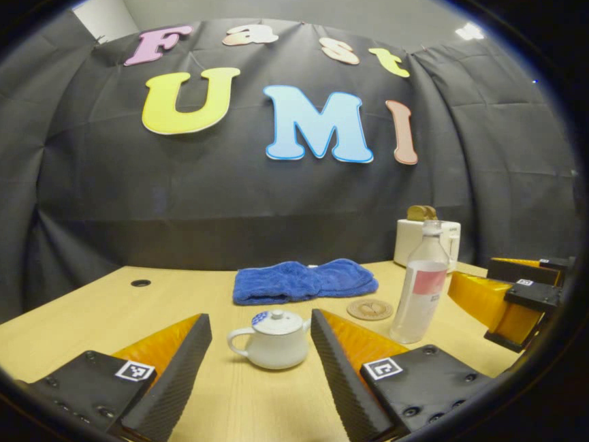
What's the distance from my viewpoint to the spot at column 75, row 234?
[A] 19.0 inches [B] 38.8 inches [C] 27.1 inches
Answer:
A
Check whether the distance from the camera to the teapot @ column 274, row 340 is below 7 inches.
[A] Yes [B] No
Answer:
B
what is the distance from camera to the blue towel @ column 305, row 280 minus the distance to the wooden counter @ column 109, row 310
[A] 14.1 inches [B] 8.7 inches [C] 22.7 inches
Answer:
B
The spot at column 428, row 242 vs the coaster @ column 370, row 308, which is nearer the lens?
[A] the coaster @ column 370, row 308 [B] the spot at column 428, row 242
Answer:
B
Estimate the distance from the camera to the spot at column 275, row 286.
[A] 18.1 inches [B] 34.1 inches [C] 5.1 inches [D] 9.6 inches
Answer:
A
